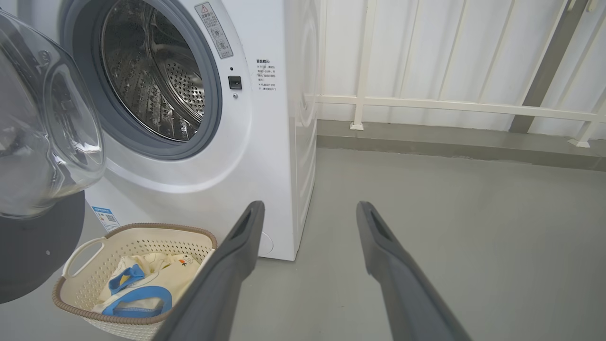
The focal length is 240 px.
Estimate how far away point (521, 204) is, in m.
0.80
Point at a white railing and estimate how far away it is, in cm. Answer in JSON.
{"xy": [360, 100], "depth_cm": 115.7}
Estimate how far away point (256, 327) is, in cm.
47.7
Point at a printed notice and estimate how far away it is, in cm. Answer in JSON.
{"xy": [266, 69], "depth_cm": 35.8}
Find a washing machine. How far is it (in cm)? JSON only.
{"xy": [224, 119], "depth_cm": 43.4}
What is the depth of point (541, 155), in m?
1.00
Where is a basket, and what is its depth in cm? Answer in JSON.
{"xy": [135, 239], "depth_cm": 56.2}
